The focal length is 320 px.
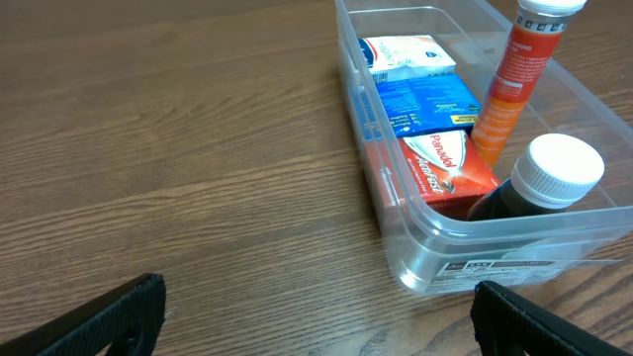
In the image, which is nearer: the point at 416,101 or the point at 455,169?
the point at 455,169

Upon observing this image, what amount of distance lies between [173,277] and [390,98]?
0.238 metres

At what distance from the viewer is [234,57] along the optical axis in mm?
436

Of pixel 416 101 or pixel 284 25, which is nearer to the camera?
pixel 416 101

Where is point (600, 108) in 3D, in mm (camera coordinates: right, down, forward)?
(166, -42, 187)

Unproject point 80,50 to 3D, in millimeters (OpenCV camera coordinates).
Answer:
(-347, -188, 465)

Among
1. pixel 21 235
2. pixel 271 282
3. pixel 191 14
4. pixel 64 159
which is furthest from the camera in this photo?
pixel 191 14

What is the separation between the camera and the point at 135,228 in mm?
259

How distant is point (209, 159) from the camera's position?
30.8 centimetres

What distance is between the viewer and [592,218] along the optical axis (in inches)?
5.40

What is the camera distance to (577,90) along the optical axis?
0.656 feet

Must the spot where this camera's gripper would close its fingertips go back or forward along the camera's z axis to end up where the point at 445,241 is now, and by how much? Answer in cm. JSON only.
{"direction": "forward", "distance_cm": 4.2}

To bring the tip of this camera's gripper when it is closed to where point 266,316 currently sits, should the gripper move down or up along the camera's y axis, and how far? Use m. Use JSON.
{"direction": "down", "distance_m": 0.057}

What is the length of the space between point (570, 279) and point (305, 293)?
7.24 inches

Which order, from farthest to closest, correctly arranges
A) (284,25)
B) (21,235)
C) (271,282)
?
(284,25) → (21,235) → (271,282)

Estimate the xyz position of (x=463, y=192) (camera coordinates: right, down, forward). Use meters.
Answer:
(0.104, 0.009, 0.228)

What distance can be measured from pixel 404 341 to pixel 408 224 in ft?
0.294

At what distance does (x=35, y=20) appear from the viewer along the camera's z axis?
1.772 ft

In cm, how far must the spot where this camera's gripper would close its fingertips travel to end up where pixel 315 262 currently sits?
14.2

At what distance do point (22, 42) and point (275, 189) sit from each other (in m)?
0.512

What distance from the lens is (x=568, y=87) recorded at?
205mm

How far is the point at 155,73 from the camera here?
41.5 cm

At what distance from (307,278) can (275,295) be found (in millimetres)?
25

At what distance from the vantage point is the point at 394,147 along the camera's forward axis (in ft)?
0.549

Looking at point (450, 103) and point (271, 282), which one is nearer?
point (271, 282)

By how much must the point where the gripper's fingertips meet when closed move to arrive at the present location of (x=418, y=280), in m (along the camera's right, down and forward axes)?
(0.062, 0.027, 0.097)

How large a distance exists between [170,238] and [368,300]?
0.158 metres
